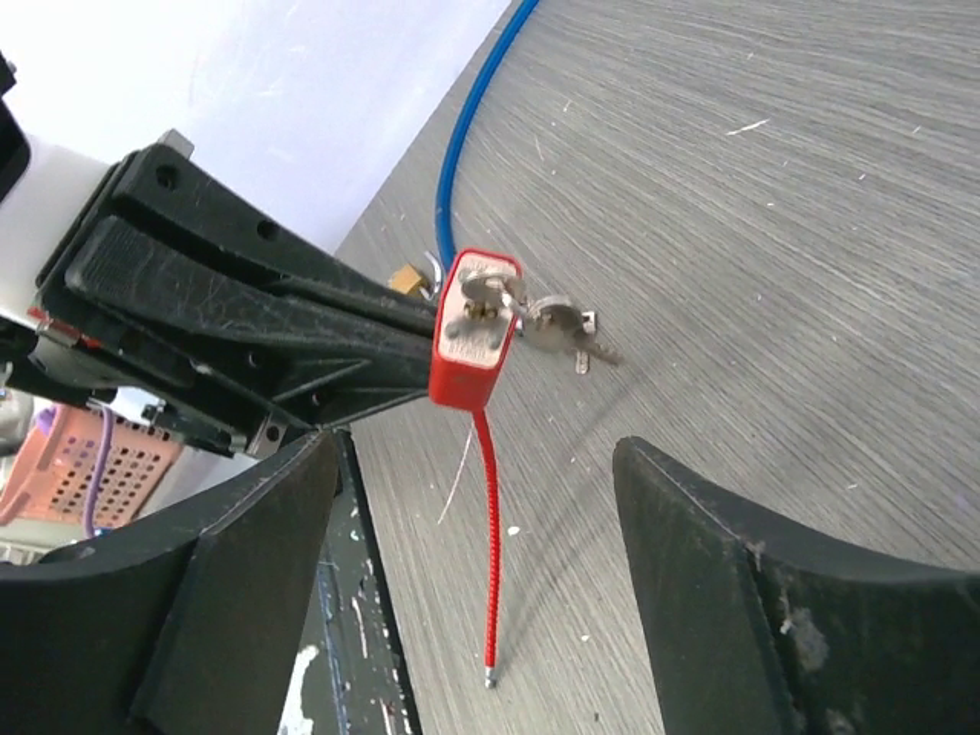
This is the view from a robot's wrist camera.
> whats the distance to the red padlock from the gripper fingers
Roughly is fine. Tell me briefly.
Distance from the fingertips to the red padlock: 24 mm.
